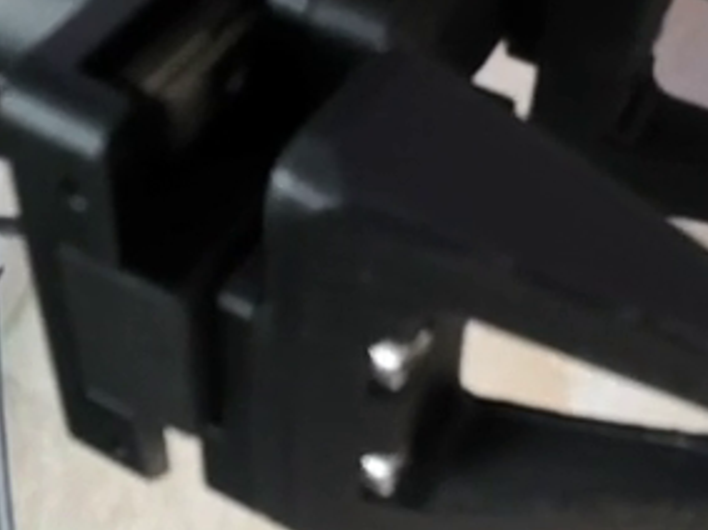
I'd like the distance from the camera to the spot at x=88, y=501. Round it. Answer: 38 centimeters
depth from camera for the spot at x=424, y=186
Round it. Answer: 11 centimeters
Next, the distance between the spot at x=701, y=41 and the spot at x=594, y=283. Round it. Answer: 14 centimeters
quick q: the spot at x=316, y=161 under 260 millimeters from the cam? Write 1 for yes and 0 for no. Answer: 1
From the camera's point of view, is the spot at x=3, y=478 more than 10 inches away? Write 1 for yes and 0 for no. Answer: 1
